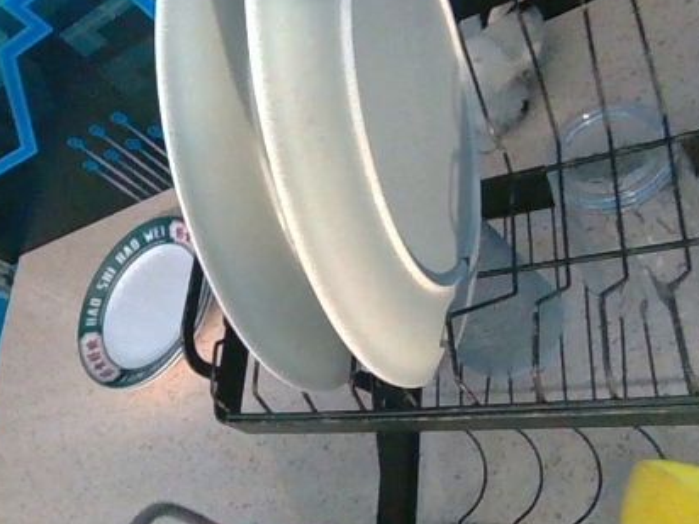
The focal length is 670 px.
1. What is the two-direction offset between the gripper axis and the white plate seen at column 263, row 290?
0.007 m left / 0.030 m down
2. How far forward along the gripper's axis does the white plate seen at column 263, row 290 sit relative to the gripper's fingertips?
0.111 m
